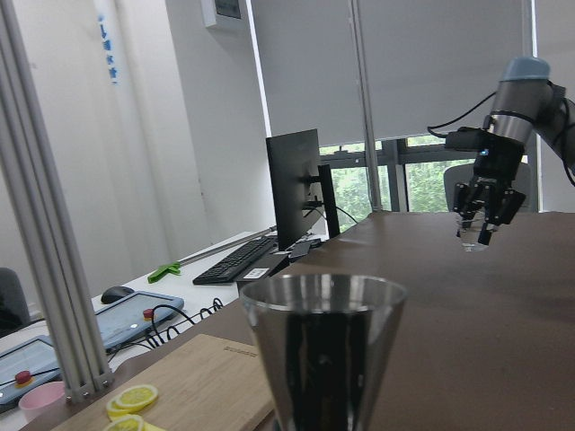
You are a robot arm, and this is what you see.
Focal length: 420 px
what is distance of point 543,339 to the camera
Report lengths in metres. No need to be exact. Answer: About 0.65 m.
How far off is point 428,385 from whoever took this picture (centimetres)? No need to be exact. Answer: That's 58 cm.
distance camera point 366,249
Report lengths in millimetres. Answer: Estimated at 1251 mm.
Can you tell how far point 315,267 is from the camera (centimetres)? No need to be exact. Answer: Maybe 116 cm.
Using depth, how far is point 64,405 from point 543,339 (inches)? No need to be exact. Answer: I get 30 in.
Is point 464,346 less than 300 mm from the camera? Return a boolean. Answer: false
